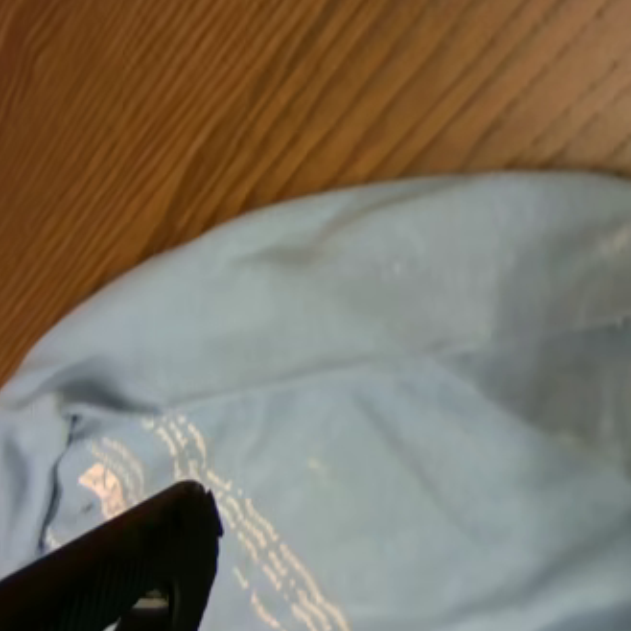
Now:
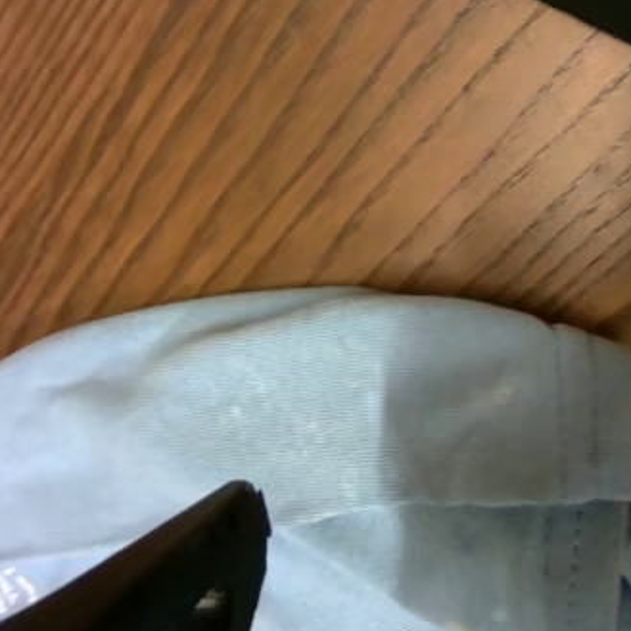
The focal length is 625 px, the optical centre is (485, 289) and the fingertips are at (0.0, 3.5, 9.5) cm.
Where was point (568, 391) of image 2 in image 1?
out of view
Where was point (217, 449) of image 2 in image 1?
[381, 298]
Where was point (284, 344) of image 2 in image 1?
[440, 214]
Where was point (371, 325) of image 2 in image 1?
[516, 191]
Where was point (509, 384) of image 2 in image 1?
[626, 234]
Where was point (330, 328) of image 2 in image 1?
[483, 196]
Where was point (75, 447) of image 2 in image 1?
[260, 303]
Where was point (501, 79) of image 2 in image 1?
[628, 5]
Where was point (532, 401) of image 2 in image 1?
out of view
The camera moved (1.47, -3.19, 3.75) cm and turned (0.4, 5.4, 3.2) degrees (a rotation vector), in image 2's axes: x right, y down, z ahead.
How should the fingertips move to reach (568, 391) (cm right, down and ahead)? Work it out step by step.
Same point in image 1: out of view, so can't triangulate
Estimated depth ≈ 11.2 cm
Right of the camera = (x - centre x) × depth / focal length = (568 - 485) × 11.2 / 625 = 1.5 cm
Down from the camera = (y - centre y) × depth / focal length = (391 - 289) × 11.2 / 625 = 1.8 cm
From the fingertips = (right, down, depth) - fingertips = (1.5, 1.8, 11.2) - (0.0, 3.5, 9.5) = (1.5, -1.7, 1.7) cm
Would closing now pinch that exact spot? no
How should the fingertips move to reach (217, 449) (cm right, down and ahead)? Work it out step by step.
Same point in image 1: (381, 298)
Lens distortion: small
With the camera's turn undone = (381, 298) rotated by (-0.4, -5.4, -3.2) degrees = (320, 310)
Shift in y = 310 - 449 = -139 px
Pixels from centre = 310 - 289 = 21 px
Depth = (focal length × move down - pixels from centre × move ahead) / shift = (625 × (-3.19) - 21 × 3.75) / (-139) = (-1993.75 - 78.75) / (-139) = -2072.5 / (-139) = 14.9 cm
Right of the camera = (x - centre x) × depth / focal length = (217 - 485) × 14.9 / 625 = -6.4 cm
Down from the camera = (y - centre y) × depth / focal length = (449 - 289) × 14.9 / 625 = 3.8 cm
From the fingertips = (right, down, depth) - fingertips = (-6.4, 3.8, 14.9) - (0.0, 3.5, 9.5) = (-6.4, 0.3, 5.4) cm
Would closing now pinch that exact spot? no
